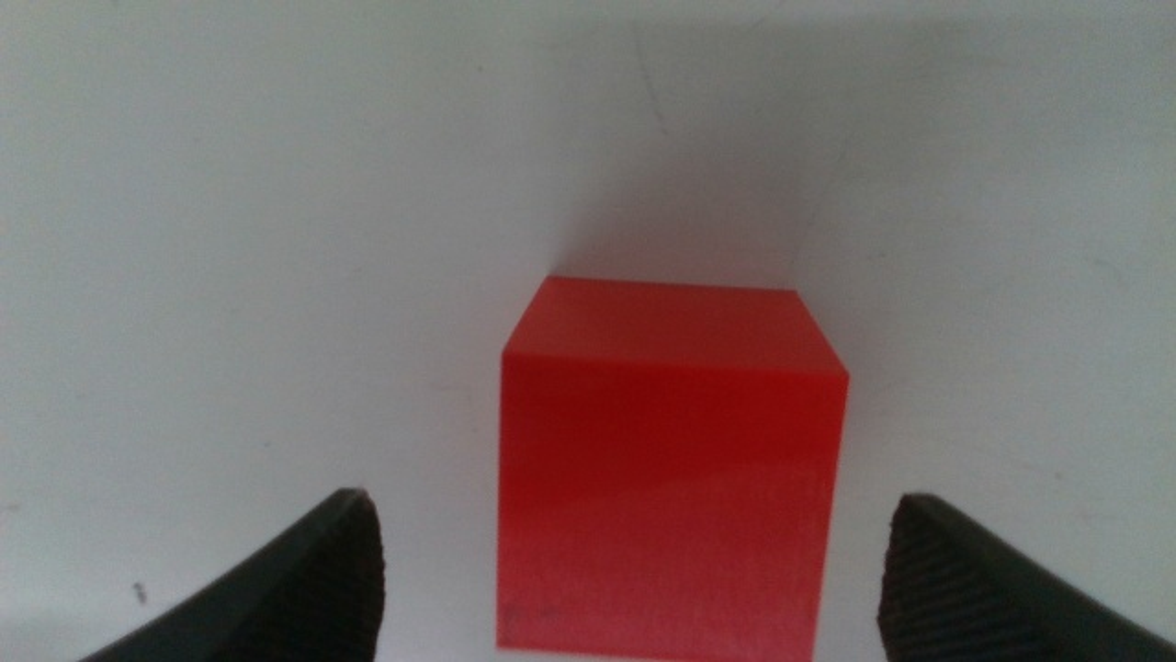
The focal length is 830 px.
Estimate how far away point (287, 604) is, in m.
0.087
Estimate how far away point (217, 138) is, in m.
0.162
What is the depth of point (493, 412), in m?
0.176
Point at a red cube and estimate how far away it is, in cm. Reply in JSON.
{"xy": [675, 383], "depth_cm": 12.2}
